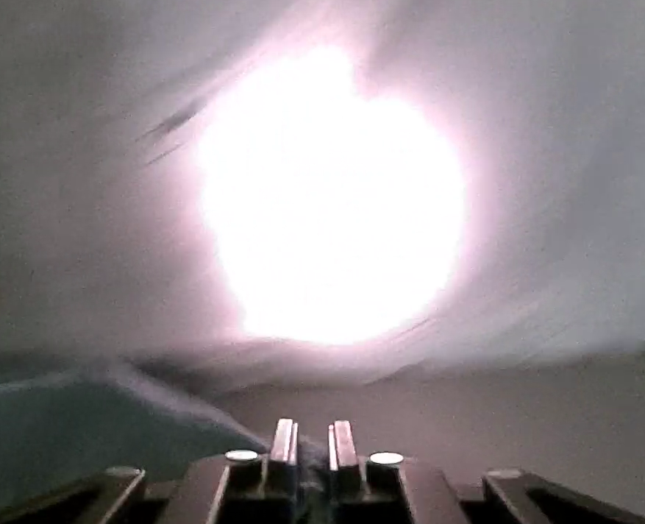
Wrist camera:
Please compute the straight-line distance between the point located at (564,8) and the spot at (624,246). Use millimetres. Approximately 246mm.
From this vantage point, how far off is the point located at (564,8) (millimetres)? Approximately 442mm.
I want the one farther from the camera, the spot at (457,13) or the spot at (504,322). The spot at (504,322).
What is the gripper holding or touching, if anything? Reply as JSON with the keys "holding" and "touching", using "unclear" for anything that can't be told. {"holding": "unclear", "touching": "unclear"}
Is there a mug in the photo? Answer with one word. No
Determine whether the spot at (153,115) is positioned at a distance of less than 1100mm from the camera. Yes.
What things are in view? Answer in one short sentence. A dark gripper, pale greyish cloth-like material with a very bright white glare, a dark greenish area at the lower left and a plain grey area at the lower right.
